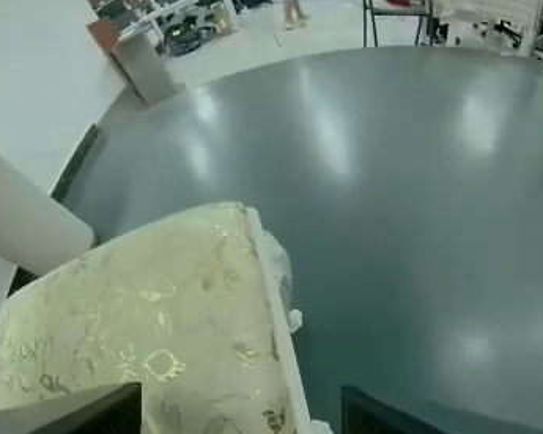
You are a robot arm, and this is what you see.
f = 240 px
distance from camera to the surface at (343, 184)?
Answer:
61.2cm
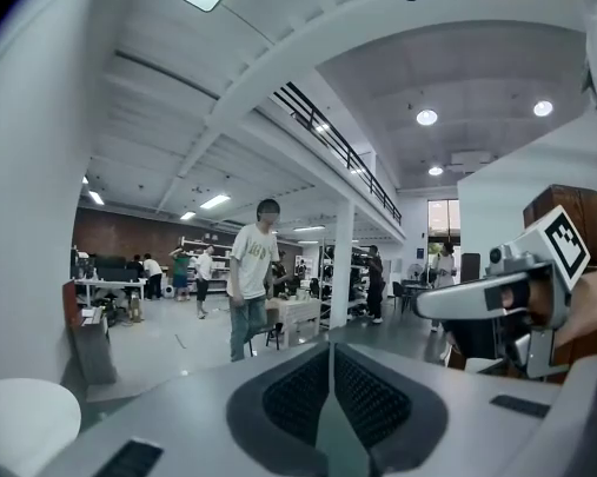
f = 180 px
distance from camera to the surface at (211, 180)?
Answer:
343.1cm
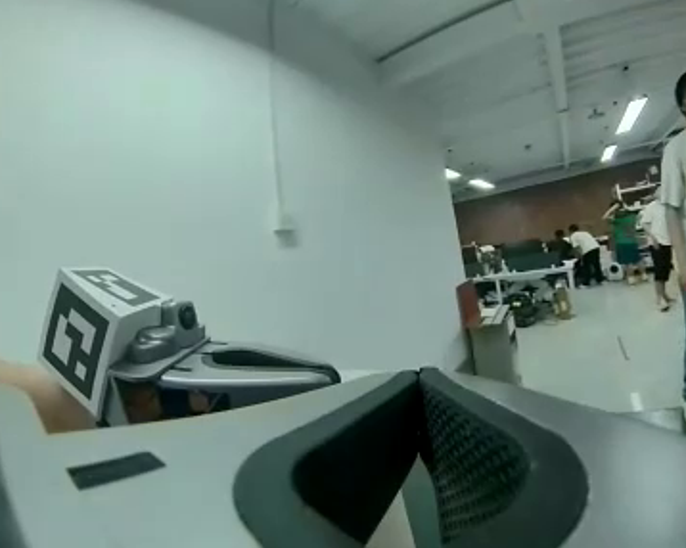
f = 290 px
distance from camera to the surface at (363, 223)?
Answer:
157.8cm
